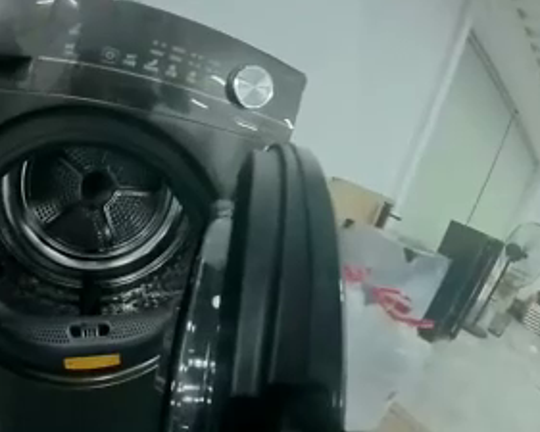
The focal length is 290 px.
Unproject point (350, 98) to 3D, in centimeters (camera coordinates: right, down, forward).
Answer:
(40.5, -63.6, 151.4)

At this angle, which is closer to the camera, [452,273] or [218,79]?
[218,79]

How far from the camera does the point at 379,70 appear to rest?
5.036ft

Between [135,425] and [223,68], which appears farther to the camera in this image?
[135,425]

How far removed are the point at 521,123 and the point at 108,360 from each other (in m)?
4.604

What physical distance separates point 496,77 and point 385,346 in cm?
316.1

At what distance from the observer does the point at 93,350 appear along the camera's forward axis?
0.471 m

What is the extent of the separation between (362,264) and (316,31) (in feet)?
3.914

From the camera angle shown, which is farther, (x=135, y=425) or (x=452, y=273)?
(x=452, y=273)

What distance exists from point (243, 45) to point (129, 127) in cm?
20.1

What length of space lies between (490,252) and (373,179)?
1.339 meters

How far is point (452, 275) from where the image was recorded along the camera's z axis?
6.992 feet

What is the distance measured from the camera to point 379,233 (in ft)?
4.989

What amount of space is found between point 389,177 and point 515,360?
2738 millimetres

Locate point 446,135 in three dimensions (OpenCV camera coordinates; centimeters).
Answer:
(150.7, -78.8, 231.2)

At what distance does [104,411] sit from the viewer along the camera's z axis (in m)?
0.487

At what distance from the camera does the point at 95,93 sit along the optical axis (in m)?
0.363

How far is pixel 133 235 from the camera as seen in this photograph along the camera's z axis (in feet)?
2.941

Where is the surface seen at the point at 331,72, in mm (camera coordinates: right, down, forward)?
(279, -723, 1411)

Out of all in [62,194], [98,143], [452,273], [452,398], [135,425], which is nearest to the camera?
[98,143]

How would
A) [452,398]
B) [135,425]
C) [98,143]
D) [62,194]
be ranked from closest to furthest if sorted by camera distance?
[98,143]
[135,425]
[62,194]
[452,398]

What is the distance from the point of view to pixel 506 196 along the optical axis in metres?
3.461

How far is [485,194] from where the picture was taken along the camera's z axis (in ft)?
10.060
